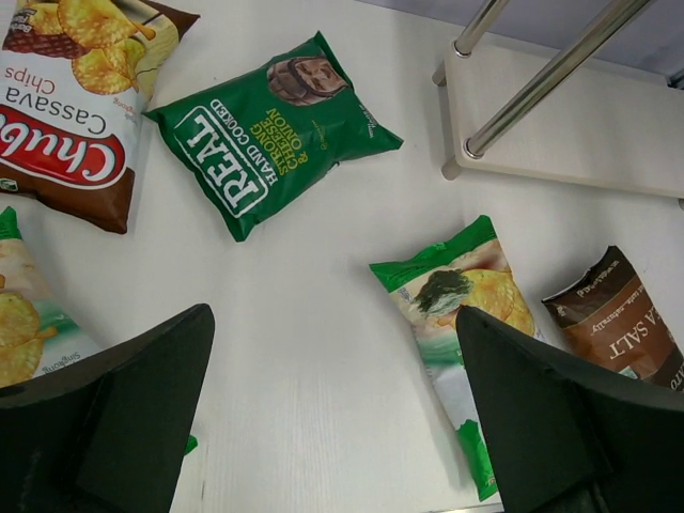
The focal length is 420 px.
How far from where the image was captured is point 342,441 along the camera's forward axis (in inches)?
17.59

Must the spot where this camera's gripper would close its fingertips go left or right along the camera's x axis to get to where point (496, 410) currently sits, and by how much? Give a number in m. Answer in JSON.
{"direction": "right", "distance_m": 0.043}

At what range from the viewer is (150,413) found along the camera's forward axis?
97 millimetres

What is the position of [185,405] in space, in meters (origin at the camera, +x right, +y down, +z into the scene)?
(-0.046, 0.042, 0.119)

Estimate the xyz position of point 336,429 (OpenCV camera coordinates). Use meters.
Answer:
(-0.008, 0.182, 0.449)

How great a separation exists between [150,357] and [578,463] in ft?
0.301

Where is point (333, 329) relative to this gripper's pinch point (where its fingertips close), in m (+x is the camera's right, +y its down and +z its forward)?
(-0.009, 0.060, 0.330)

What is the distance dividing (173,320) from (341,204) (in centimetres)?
41.7

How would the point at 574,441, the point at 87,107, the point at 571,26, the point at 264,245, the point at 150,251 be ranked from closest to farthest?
the point at 574,441, the point at 87,107, the point at 150,251, the point at 264,245, the point at 571,26

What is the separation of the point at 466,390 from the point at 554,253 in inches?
11.05

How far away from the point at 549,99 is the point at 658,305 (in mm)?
355

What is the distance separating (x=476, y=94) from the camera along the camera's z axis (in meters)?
0.559

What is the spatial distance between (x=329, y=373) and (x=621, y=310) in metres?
0.373

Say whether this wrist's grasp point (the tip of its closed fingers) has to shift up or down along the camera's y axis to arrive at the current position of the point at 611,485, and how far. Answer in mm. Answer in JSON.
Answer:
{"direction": "down", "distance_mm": 18}

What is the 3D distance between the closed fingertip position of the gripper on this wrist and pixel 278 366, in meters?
0.324

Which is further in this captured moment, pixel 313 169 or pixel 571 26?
pixel 571 26

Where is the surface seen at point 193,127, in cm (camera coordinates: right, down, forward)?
(-16.6, -14.7, 46.0)

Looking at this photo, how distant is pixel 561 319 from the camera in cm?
51.6

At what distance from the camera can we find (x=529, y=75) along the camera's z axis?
601mm

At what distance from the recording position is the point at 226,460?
0.411 meters

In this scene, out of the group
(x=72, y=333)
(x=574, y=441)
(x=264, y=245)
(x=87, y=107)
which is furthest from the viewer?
(x=264, y=245)

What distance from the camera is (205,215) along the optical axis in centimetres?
47.6

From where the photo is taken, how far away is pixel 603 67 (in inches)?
30.06

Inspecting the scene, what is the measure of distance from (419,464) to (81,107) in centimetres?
50.9

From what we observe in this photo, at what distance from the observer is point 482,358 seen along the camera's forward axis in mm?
124

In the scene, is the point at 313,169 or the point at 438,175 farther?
the point at 438,175

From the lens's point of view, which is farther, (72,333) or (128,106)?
(128,106)
